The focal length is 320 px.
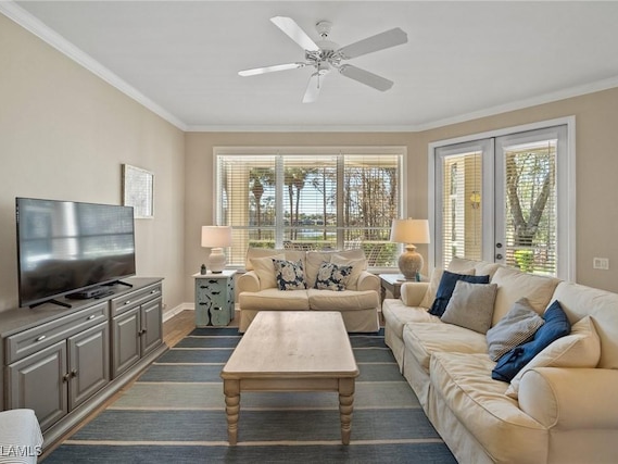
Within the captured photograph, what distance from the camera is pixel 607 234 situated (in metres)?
3.19

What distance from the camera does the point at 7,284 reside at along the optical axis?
2.15 meters

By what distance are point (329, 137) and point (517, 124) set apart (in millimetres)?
2421

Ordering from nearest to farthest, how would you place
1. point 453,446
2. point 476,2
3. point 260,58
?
1. point 453,446
2. point 476,2
3. point 260,58

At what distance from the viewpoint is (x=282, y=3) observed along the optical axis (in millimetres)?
2090

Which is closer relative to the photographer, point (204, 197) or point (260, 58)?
point (260, 58)

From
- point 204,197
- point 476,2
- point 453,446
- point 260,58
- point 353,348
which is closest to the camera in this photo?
point 453,446

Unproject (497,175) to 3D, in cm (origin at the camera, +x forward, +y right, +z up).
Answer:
(397, 238, 71)

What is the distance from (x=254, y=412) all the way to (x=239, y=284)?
1.78 metres

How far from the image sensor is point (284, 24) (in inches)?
71.6

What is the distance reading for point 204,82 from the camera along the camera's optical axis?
10.8ft

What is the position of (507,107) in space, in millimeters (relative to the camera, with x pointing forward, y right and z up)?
(3840, 2421, 1520)

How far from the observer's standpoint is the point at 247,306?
367 cm

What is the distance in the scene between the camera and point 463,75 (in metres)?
3.10

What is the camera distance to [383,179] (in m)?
4.84

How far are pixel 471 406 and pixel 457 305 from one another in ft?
4.02

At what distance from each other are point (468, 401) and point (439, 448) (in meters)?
0.51

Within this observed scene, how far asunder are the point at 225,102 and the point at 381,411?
3.57 meters

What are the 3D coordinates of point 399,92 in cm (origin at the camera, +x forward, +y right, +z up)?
(354, 101, 155)

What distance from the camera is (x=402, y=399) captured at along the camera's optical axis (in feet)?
7.74

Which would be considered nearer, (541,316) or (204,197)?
(541,316)

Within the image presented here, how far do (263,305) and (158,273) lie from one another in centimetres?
147

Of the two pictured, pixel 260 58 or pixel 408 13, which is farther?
pixel 260 58
